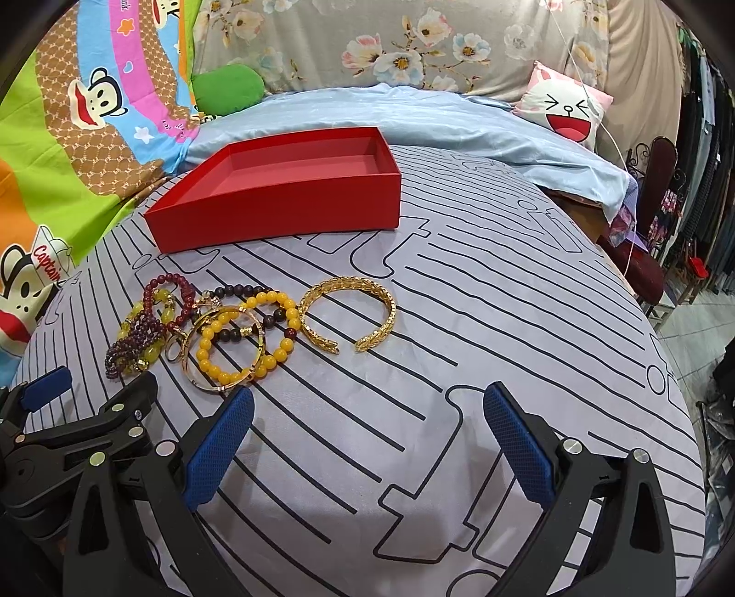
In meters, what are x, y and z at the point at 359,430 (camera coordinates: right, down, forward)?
(-0.004, 0.056, 0.124)

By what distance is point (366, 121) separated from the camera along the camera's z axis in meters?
0.480

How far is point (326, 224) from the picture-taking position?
224 millimetres

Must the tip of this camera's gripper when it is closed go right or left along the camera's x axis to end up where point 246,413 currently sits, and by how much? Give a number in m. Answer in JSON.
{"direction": "left", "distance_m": 0.051}

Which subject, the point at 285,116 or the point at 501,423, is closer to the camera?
the point at 501,423

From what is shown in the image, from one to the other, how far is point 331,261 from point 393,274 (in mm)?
49

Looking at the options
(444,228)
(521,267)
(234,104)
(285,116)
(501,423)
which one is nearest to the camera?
(501,423)

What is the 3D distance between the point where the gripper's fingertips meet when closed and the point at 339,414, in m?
0.021

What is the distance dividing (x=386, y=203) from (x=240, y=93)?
3.717 feet

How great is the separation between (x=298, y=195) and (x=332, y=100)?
870 millimetres

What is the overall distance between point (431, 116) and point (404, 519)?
72.4 centimetres

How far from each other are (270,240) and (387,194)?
106 millimetres

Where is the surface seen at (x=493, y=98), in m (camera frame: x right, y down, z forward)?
(0.556, -0.945, 0.922)

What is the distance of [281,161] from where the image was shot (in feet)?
1.254

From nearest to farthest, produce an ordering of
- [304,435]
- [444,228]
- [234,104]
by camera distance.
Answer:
[304,435]
[444,228]
[234,104]

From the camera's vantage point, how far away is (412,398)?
134 mm

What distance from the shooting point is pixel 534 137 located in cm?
52.7

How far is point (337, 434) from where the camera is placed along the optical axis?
0.123 metres

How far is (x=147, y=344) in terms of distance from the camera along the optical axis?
0.145 m

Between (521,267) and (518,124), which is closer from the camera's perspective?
(521,267)

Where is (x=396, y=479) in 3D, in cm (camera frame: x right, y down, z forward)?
(1.2, 7.3, 10.7)

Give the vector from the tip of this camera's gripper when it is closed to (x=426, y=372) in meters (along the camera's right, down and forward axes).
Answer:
(0.029, -0.003, 0.015)

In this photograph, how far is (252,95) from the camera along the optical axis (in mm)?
865

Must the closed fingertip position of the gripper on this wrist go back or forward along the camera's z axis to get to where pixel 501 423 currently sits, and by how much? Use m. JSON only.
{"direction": "back", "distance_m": 0.036}

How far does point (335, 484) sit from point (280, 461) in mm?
27

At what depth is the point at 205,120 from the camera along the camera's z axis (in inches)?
30.00

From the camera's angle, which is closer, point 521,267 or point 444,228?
point 521,267
